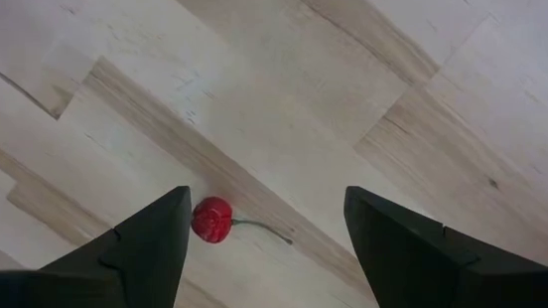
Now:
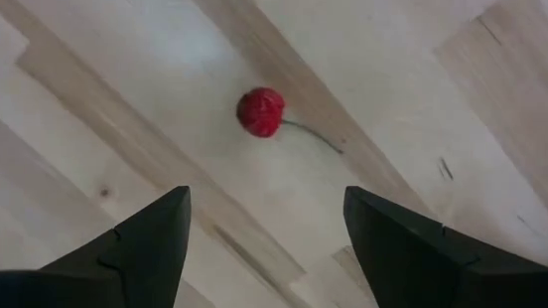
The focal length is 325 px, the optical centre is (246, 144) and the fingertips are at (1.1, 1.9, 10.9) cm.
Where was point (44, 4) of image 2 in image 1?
[26, 151]
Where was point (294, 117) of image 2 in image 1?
[243, 216]
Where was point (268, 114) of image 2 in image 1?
[217, 224]
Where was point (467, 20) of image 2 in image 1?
[375, 119]
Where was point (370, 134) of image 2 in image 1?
[313, 220]
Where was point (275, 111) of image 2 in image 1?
[222, 221]
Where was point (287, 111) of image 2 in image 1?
[236, 212]
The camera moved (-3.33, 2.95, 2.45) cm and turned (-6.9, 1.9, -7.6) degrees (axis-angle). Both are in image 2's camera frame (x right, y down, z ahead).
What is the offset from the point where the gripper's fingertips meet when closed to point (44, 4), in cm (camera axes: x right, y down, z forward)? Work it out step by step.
In image 1: (26, 151)
Lens distortion: small
With the camera's turn undone = (26, 151) rotated by (6.9, -1.9, 7.6) degrees = (11, 81)
Shift in y = 81 − 4 = 77 px
Pixels from centre = 81 − 144 = -63 px
Depth = (focal length × move down − pixels from centre × move ahead) / shift = (325 × 2.95 − (-63) × 2.45) / 77 = (958.75 − (-154.35)) / 77 = 1113.1 / 77 = 14.5 cm
Right of the camera ≈ -9.2 cm
Down from the camera ≈ -6.3 cm
From the fingertips = (right, down, depth) − fingertips = (-9.2, -6.3, 14.5) − (1.1, 1.9, 10.9) = (-10.3, -8.2, 3.6) cm
Would closing now pinch that exact spot? no
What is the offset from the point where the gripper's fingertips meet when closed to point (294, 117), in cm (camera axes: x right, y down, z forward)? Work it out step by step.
In image 1: (243, 216)
Lens distortion: small
With the camera's turn undone = (243, 216) rotated by (6.9, -1.9, 7.6) degrees = (226, 174)
Shift in x = 226 − 294 = -68 px
Pixels from centre = 226 − 246 = -20 px
Depth = (focal length × move right − pixels from centre × move ahead) / shift = (325 × (-3.33) − (-20) × 2.45) / (-68) = (-1082.25 − (-49)) / (-68) = -1033.25 / (-68) = 15.2 cm
Right of the camera = (x − centre x) × depth / focal length = (294 − 246) × 15.2 / 325 = 2.2 cm
Down from the camera = (y − centre y) × depth / focal length = (117 − 144) × 15.2 / 325 = -1.3 cm
From the fingertips = (right, down, depth) − fingertips = (2.2, -1.3, 15.2) − (1.1, 1.9, 10.9) = (1.1, -3.2, 4.3) cm
Would closing now pinch that exact spot? no
